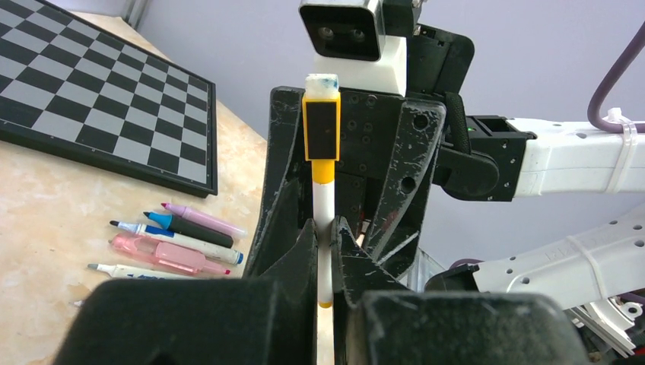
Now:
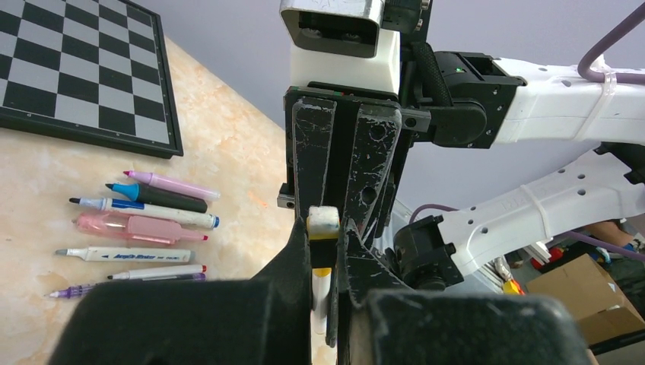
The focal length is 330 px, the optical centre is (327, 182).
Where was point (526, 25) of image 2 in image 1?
[557, 80]
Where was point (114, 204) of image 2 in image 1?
[147, 230]
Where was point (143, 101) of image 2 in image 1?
[189, 147]
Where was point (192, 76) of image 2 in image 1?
[236, 132]
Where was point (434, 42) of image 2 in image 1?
[464, 100]
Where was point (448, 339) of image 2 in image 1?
on the gripper
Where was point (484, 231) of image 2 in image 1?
[525, 281]
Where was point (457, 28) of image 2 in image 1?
[485, 86]
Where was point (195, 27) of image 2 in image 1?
[244, 94]
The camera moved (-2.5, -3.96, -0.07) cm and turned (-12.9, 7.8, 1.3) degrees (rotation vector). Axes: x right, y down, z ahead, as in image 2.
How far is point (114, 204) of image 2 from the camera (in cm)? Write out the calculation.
In image 1: (147, 230)
Lens distortion: small
With the camera's turn undone = (147, 230) rotated by (12.9, -7.8, -1.3) degrees = (86, 161)
Disparity in y = 161 - 204 = -43 px
Pixels from centre = 161 - 182 = -21 px
Depth = (focal length · move down - pixels from centre · move ahead) / disparity = (330 · (-3.96) - (-21) · (-0.07)) / (-43) = (-1306.8 - 1.47) / (-43) = -1308.27 / (-43) = 30.4 cm
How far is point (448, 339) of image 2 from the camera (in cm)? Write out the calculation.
In image 1: it moves with the camera, so can't triangulate
Depth ≈ 3.5 cm
